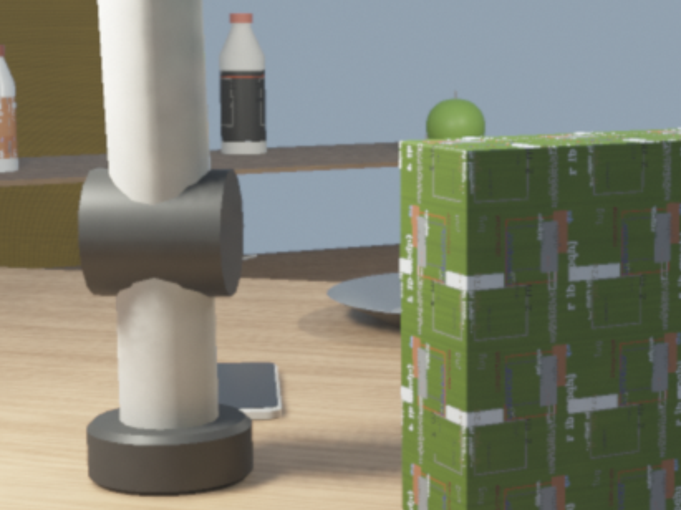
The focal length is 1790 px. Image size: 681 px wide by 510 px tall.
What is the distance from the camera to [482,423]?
2.341 feet

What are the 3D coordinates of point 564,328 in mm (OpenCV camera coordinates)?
(91, 30, 724)

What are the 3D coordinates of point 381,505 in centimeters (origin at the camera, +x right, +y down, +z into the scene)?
(2.3, 13.8, 97.6)

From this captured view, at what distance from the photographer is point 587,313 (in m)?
0.728

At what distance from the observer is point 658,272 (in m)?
0.741

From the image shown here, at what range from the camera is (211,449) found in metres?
1.002

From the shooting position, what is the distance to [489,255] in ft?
2.314

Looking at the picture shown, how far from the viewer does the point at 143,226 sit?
3.248 feet

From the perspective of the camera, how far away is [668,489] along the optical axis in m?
0.757

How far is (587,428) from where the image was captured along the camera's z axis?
2.413 feet

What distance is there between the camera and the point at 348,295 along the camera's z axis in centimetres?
155.8
